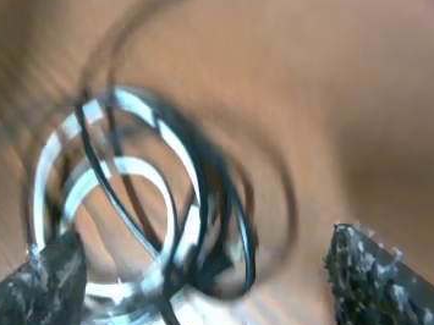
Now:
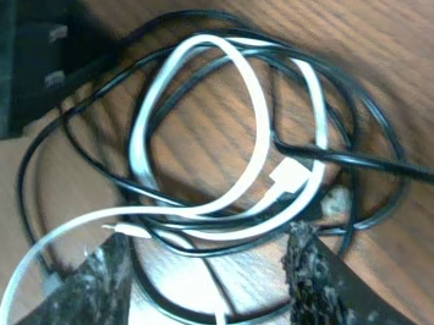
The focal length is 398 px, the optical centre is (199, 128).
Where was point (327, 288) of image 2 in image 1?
on the gripper
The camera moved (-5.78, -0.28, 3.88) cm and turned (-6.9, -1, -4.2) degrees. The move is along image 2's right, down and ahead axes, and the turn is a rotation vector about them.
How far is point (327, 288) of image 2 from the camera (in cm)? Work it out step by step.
In image 1: it moves with the camera, so can't triangulate
Depth by eye ≈ 6.6 cm
